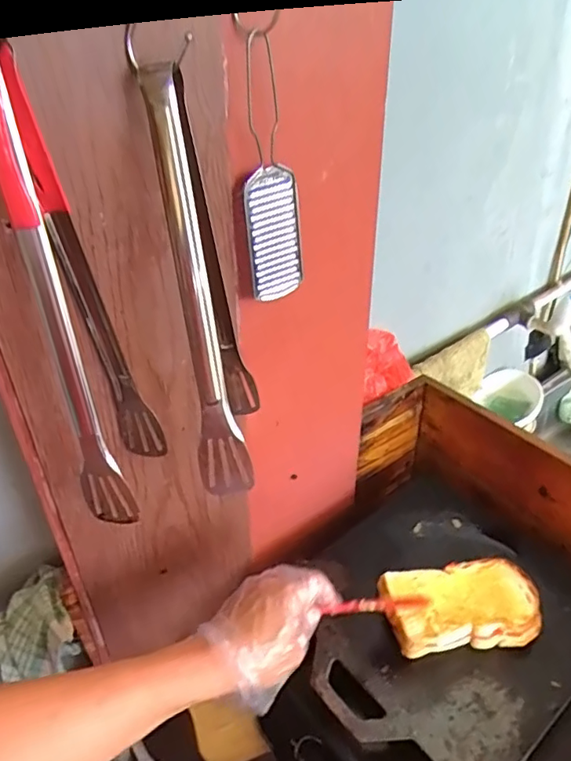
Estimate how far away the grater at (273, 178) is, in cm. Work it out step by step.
Endpoints: (258, 30), (275, 300)
Physical size ≈ 22.2 cm
Apparent size = sqrt((275 - 258)^2 + (300 - 30)^2) = 271 px
Focal length ≈ 550 px
Distance = focal length * physical size / apparent size = 550 * 22.2 / 271 = 45.1 cm
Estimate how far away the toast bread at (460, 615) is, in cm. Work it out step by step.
Endpoints: (386, 616), (539, 599)
Physical size ≈ 17.3 cm
Apparent size = sqrt((539 - 386)^2 + (616 - 599)^2) = 154 px
Distance = focal length * physical size / apparent size = 550 * 17.3 / 154 = 61.8 cm
